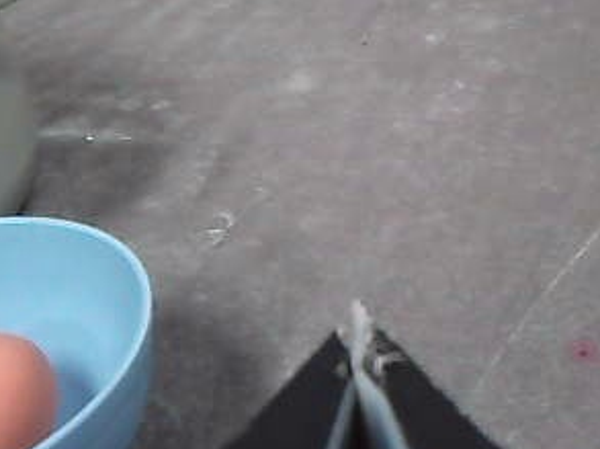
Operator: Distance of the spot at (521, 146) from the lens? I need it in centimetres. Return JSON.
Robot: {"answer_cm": 41.8}
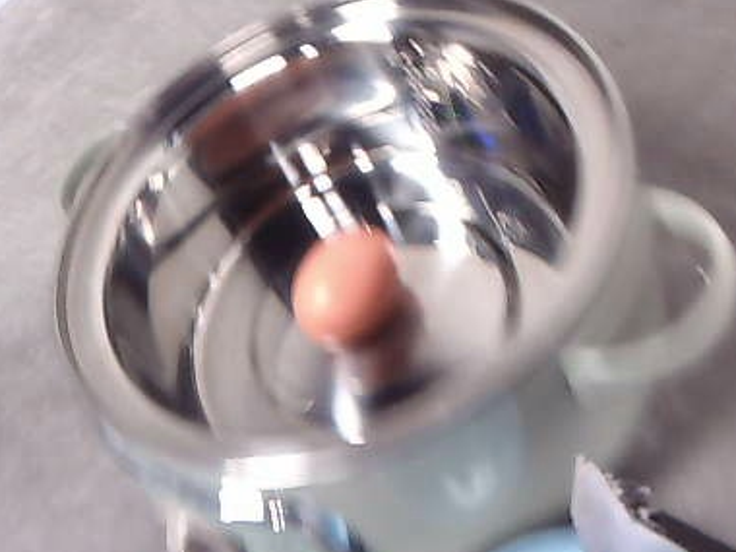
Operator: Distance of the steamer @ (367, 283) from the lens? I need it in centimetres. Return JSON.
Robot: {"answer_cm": 38.4}
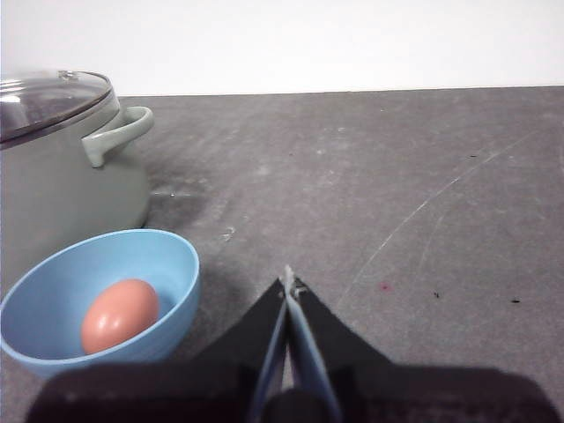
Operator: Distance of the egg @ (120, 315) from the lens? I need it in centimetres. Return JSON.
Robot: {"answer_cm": 25.4}
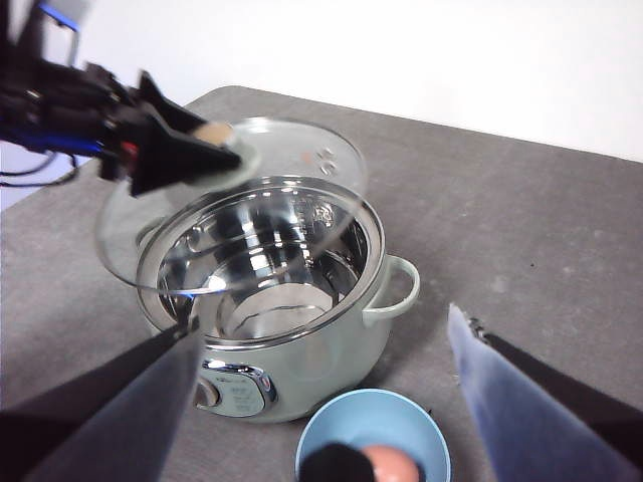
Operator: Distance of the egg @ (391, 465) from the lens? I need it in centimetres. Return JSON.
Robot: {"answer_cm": 36.8}
